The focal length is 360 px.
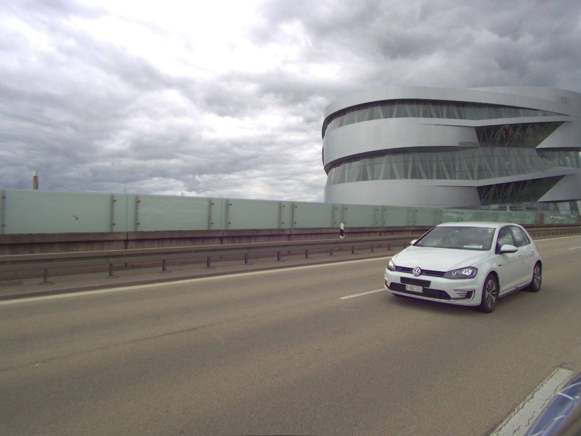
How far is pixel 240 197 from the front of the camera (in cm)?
1216

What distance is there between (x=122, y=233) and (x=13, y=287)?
2905mm

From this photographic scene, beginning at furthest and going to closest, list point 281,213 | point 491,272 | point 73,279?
point 281,213, point 73,279, point 491,272

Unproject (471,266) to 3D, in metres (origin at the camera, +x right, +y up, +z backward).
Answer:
(2.95, -0.76, -5.99)

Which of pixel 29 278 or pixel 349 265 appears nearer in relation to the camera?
pixel 29 278

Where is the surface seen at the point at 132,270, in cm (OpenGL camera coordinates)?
(-411, -131, -924)

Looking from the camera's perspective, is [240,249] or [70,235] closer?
[70,235]

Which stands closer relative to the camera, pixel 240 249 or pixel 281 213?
pixel 240 249

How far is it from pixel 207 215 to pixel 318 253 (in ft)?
15.2

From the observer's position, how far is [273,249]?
1150 cm

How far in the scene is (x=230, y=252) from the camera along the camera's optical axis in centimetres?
1041

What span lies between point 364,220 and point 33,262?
42.6 ft

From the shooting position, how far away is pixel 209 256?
11.4 metres

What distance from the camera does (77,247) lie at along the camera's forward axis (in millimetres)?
8941

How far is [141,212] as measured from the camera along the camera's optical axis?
1003 centimetres

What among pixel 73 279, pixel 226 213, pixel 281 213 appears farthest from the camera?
pixel 281 213

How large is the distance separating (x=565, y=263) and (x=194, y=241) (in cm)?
1207

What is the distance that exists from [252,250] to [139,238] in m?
3.25

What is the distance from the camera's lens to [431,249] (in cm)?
661

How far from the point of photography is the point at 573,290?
24.9 ft

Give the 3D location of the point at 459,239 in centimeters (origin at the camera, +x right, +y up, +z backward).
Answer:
(365, -45, -791)

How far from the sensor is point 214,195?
11.5 meters

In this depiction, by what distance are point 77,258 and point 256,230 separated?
5911 millimetres
